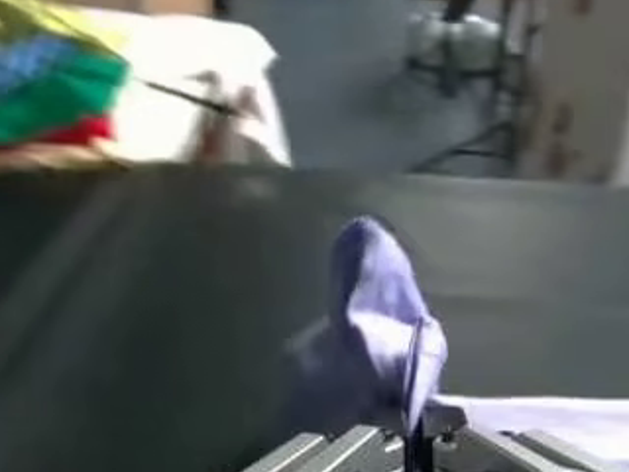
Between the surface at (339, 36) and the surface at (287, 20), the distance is 506 millimeters.
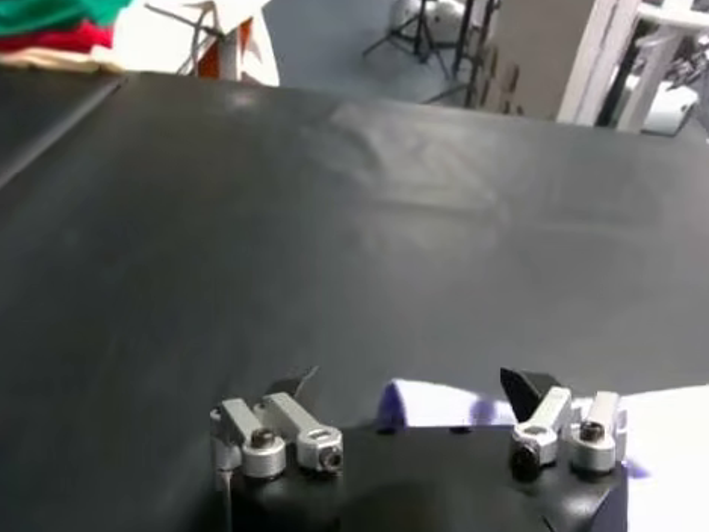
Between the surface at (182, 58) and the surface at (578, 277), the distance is 531 millimeters.
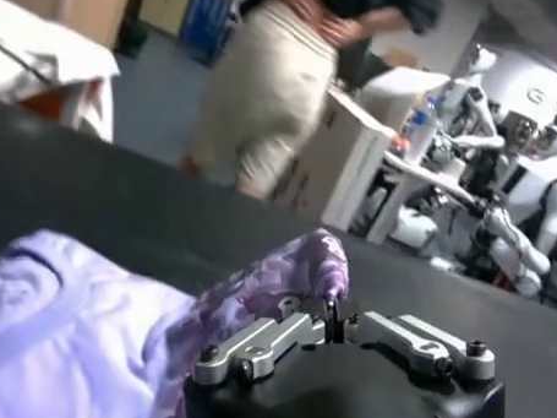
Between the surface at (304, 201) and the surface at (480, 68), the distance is 1880 millimeters.
